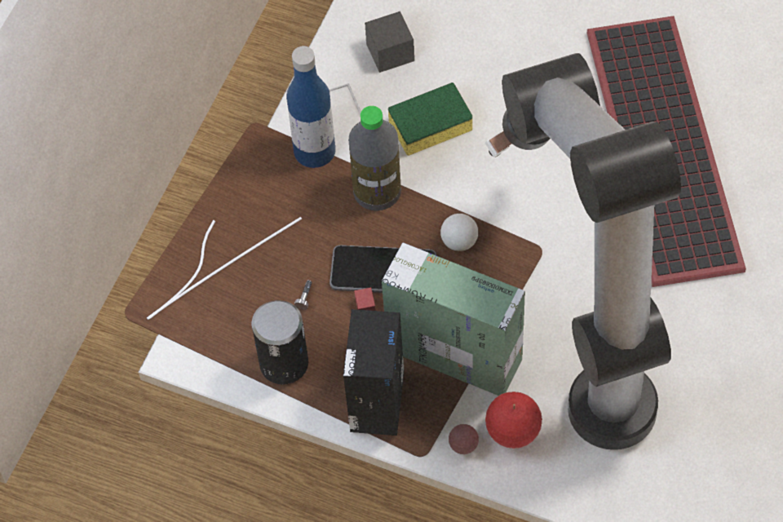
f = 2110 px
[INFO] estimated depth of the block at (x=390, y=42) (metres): 3.03
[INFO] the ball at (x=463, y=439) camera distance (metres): 2.73
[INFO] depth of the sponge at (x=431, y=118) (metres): 2.99
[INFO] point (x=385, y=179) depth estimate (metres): 2.88
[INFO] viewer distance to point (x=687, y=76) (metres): 3.03
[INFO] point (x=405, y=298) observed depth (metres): 2.69
